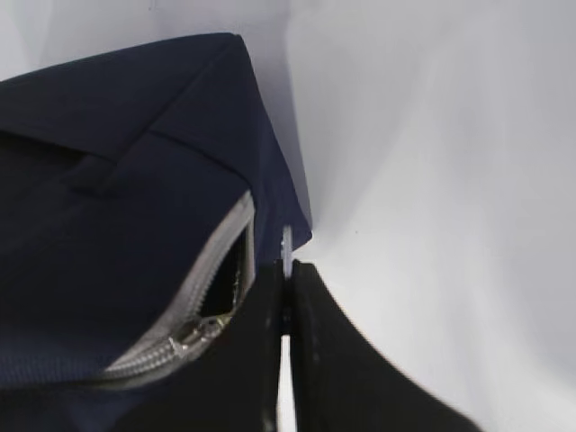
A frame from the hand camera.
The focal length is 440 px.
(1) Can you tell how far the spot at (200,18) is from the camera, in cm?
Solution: That's 28.8 cm.
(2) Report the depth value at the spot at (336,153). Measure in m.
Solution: Close to 0.276 m.
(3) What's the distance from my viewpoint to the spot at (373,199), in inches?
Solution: It's roughly 10.8 in from the lens.
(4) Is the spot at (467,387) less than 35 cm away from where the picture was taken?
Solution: yes
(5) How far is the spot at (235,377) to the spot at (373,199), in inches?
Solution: It's about 8.5 in.
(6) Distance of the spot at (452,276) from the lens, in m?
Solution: The camera is 0.266 m from the spot at (452,276).
